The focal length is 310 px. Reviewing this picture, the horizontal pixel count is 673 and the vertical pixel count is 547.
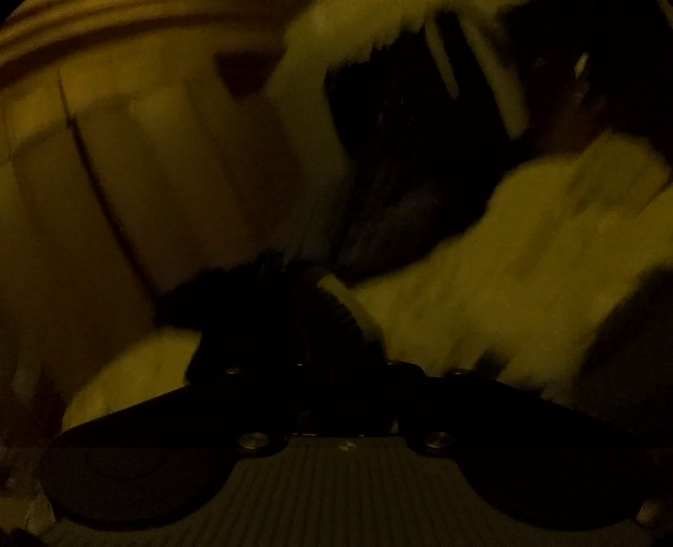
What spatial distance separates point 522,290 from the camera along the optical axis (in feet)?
1.328

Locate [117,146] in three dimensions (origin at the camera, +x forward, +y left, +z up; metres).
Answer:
(1.212, 1.207, 0.681)

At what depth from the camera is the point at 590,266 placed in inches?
14.50

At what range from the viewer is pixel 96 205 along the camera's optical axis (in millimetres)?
1121

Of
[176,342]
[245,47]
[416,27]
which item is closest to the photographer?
[176,342]

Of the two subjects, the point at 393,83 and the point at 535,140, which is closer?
the point at 535,140

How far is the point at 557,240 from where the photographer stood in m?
0.493

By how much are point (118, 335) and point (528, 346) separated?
1.510 metres

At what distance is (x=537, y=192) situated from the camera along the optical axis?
0.629 metres

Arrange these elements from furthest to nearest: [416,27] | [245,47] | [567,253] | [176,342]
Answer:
[245,47], [416,27], [176,342], [567,253]

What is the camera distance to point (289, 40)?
6.851ft

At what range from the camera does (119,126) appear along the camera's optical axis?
122.4 cm

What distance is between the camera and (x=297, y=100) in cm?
230.3

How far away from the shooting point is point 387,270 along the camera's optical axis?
25.03 inches

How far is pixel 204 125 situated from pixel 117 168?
61.8 centimetres

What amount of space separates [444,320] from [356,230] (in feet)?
1.128

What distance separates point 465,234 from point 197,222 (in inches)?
54.07

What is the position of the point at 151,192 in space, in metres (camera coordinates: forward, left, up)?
(1.343, 1.002, 0.429)

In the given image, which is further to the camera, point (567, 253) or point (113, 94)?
point (113, 94)

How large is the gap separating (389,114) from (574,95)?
44.45 inches

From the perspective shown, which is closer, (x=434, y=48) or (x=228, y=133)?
(x=434, y=48)

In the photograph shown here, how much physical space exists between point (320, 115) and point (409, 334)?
225.0cm

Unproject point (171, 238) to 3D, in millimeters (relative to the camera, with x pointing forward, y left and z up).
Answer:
(1395, 880, 189)
